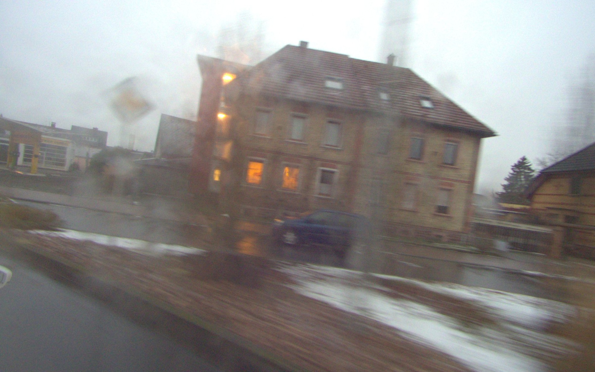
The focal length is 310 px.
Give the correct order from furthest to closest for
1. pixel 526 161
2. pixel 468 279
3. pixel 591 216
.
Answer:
pixel 526 161 → pixel 468 279 → pixel 591 216

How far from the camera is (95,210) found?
12131 millimetres

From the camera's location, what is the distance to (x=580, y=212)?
16.4ft

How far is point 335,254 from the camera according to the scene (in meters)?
10.8

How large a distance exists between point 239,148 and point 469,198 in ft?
60.7

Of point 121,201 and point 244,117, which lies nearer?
point 244,117

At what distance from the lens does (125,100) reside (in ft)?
16.8

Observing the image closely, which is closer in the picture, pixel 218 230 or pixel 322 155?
pixel 218 230

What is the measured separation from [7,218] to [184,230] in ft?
12.3

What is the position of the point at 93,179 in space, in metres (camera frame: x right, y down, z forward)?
(-15.33, -1.06, 22.82)

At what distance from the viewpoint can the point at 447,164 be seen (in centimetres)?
596

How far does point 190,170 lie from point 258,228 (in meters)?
1.99

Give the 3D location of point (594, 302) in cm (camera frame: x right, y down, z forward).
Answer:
(323, 114, 334)

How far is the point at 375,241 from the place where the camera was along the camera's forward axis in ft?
10.7

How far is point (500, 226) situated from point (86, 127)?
26874mm

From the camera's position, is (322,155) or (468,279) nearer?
(468,279)

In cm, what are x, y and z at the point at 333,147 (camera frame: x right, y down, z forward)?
(217, -284, 1909)

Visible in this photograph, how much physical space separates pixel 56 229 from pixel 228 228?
14.3 ft

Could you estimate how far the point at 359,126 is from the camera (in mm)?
5860

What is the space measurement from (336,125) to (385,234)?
237 centimetres

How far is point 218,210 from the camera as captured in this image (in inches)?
218

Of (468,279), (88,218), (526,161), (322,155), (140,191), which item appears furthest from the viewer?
(526,161)

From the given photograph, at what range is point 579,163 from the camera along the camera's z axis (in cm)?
502
